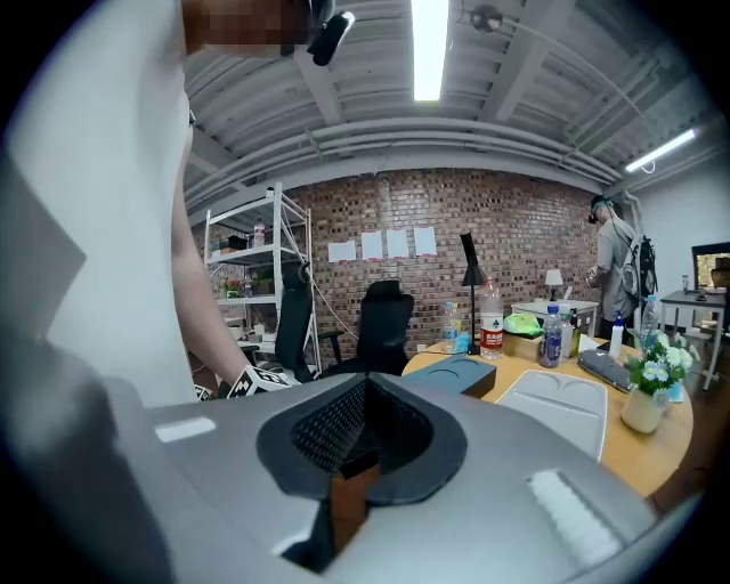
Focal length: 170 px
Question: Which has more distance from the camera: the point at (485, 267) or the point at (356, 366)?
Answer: The point at (485, 267)

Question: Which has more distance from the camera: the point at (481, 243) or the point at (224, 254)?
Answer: The point at (481, 243)

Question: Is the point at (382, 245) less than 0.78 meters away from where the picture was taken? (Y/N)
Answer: N

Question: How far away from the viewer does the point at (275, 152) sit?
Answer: 1.52 meters

